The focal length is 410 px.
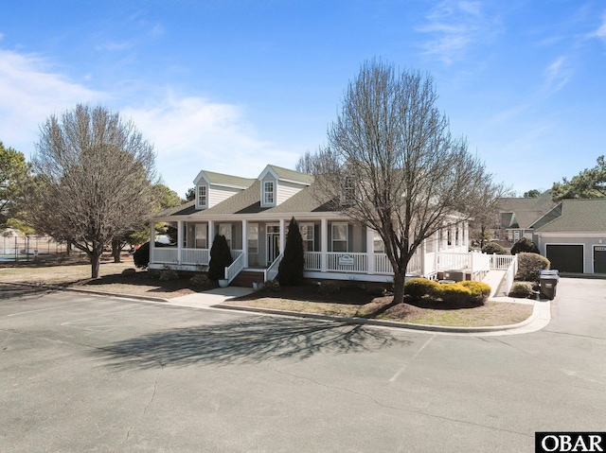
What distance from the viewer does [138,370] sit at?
8.37 metres

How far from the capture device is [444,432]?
5.64 m

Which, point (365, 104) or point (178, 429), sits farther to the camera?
point (365, 104)

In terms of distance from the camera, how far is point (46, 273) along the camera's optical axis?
1131 inches

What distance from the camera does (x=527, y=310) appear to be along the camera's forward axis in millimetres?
14500

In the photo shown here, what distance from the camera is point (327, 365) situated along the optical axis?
28.7ft

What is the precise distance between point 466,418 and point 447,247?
20763 mm

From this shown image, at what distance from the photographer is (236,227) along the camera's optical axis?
80.7 ft

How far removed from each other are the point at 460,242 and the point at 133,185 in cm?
2234

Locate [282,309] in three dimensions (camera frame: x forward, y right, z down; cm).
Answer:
(1521, -76, 309)

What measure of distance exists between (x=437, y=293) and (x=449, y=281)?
4.11 metres

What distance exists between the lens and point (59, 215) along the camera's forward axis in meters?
21.8

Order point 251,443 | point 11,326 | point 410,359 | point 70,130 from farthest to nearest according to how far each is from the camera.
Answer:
point 70,130
point 11,326
point 410,359
point 251,443

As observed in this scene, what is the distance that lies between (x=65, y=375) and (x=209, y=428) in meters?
4.03

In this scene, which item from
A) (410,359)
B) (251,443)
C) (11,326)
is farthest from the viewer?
(11,326)

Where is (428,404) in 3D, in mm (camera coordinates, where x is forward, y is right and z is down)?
(6637, 2033, 2884)

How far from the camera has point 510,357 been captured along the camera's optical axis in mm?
9344

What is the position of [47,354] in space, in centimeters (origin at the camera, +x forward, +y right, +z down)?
(955, -595, 298)

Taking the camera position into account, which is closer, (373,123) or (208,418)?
(208,418)

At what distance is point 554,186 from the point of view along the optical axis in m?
54.4

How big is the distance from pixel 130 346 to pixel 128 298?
943 centimetres

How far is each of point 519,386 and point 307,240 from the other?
15.3 metres

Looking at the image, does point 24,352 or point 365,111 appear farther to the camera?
point 365,111
